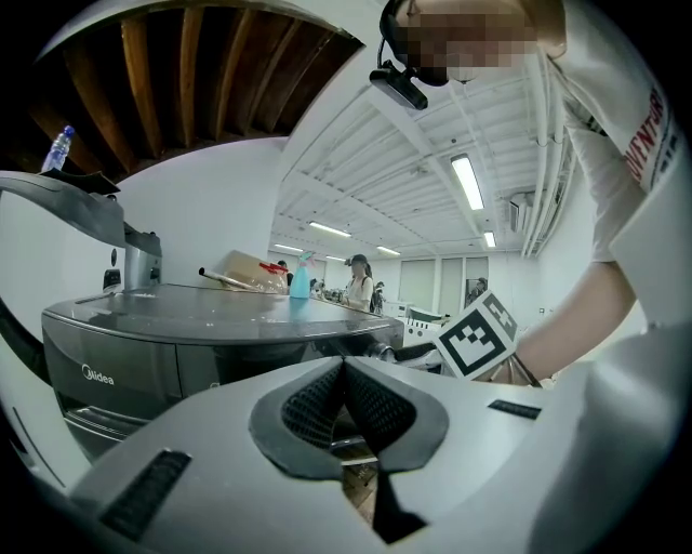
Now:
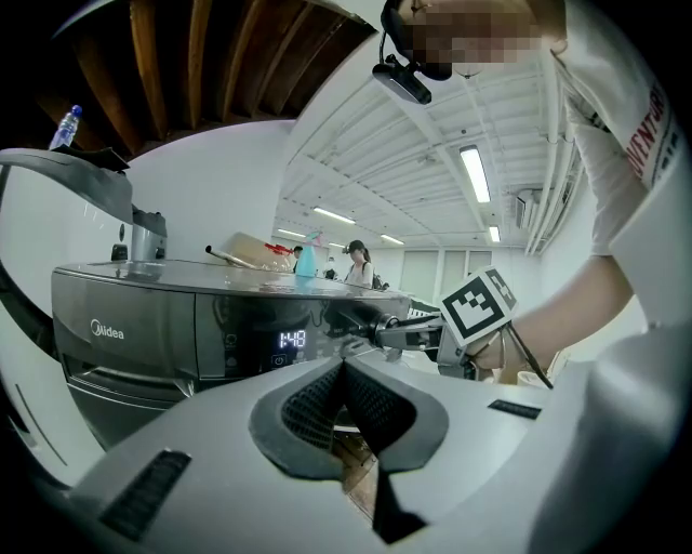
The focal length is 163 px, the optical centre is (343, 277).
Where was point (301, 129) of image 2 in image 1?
[293, 146]
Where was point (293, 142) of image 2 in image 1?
[286, 159]
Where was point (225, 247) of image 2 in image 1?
[219, 267]
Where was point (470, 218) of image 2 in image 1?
[465, 225]
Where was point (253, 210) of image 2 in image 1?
[248, 228]
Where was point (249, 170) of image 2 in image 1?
[243, 188]
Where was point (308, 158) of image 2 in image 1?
[302, 174]
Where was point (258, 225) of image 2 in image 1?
[254, 241]
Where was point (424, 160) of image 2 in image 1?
[416, 172]
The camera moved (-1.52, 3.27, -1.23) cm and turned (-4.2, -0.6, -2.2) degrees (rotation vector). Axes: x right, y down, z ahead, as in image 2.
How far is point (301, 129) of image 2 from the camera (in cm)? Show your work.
In image 1: (293, 146)
Lens distortion: too large to triangulate
Depth by eye ≈ 138.2 cm
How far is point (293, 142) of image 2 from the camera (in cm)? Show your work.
In image 1: (286, 159)
Lens distortion: too large to triangulate
Depth by eye ≈ 159.1 cm
